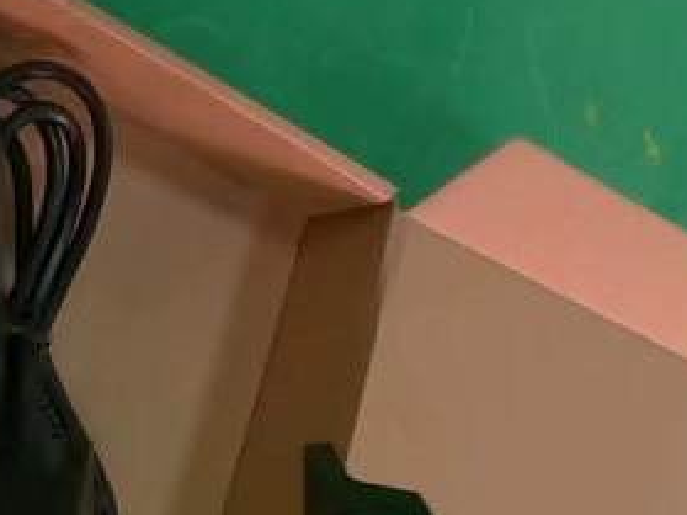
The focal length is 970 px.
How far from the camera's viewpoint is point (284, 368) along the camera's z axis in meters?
0.39

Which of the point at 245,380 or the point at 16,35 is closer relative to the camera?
the point at 16,35

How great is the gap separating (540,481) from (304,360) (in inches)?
3.98

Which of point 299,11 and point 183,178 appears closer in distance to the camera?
point 183,178

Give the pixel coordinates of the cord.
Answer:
(11, 203)

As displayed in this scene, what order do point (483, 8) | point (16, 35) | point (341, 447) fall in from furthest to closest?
1. point (483, 8)
2. point (341, 447)
3. point (16, 35)

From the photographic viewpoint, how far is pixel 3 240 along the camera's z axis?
0.31m

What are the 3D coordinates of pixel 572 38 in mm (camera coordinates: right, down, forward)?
(125, -122, 549)

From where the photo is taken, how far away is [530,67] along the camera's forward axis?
1.713 ft

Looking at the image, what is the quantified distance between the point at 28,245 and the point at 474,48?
26.9cm

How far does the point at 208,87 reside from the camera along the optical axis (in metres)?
0.33

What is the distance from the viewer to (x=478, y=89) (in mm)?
494

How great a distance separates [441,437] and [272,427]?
6.3 cm

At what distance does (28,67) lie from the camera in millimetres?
316

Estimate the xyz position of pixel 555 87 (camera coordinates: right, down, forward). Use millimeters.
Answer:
(112, -92, 534)

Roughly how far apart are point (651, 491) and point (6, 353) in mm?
270

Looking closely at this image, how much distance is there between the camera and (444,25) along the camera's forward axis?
48.3 centimetres

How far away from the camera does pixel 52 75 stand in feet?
1.06
